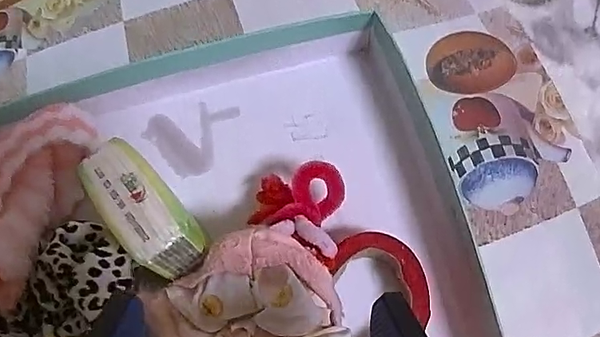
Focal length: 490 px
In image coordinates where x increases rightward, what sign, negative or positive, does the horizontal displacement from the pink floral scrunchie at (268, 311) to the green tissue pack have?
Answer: negative
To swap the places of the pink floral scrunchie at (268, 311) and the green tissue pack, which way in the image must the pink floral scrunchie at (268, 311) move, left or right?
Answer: left
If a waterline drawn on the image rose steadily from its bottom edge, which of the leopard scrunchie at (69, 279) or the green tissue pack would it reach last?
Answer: the green tissue pack
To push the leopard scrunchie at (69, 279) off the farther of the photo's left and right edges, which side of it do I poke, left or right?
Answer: left
